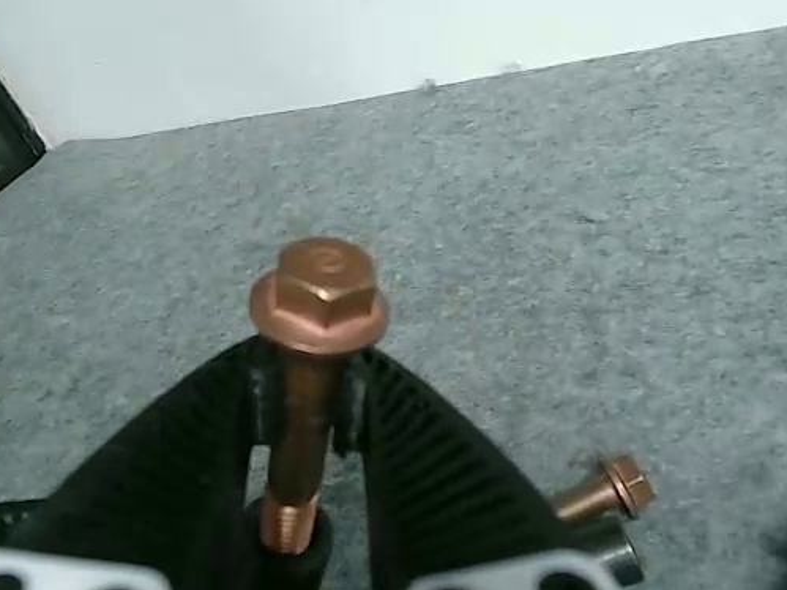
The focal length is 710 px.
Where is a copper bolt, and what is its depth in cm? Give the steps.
Location: (623, 489)
Endpoints: (568, 491), (650, 484)
Span in the image = √((650 - 568)² + (491 - 484)²) = 82 px
Physical span ≈ 2.3 cm
Distance from the camera = focal length · physical span / span in the image = 710 · 2.3 / 82 = 19.9 cm
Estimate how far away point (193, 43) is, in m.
0.579
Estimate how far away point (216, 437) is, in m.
0.094
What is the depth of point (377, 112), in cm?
51.1
